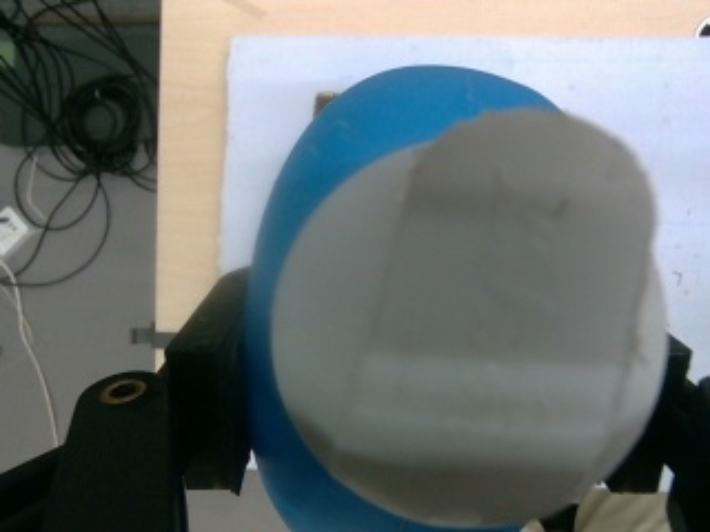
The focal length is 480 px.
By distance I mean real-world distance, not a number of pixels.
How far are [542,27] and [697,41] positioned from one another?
6.51 inches

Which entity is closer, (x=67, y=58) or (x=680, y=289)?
(x=680, y=289)

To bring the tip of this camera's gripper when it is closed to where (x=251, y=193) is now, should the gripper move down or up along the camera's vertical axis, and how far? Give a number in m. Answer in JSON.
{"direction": "up", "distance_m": 0.089}

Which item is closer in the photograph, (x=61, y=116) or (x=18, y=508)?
(x=18, y=508)

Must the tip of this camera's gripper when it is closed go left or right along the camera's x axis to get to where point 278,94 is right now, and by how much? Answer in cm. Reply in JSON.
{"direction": "left", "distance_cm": 9.6}

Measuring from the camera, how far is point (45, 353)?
4.203ft

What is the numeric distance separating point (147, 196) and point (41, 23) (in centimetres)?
50.1

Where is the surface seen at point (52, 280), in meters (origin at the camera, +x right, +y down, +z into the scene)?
(-0.809, 0.039, 1.272)

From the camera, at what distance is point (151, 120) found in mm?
1220

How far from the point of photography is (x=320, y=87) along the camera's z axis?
1.747 feet

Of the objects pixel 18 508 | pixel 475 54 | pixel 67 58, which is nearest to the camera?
pixel 18 508

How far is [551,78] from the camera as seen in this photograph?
1.705 ft

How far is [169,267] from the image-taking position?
1.845ft

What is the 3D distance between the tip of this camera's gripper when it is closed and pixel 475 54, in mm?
486

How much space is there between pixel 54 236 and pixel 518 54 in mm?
1235

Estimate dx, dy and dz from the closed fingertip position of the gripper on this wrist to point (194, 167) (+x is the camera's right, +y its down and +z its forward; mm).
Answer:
(-195, -120, 437)

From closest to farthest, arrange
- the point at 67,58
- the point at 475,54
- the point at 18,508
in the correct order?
the point at 18,508, the point at 475,54, the point at 67,58

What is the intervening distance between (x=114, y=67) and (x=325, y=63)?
3.059 feet

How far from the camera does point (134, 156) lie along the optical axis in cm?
123.2

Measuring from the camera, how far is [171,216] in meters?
0.557

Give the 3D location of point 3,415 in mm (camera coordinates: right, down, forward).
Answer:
(-963, 410, 1300)

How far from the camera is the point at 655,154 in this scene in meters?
0.523

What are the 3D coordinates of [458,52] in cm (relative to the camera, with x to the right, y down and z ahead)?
(11.2, -23.3, 52.0)

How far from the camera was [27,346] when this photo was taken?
128.4 centimetres

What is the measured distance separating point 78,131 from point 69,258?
33.1 cm

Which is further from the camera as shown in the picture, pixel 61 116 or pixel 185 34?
pixel 61 116

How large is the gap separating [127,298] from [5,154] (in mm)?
494
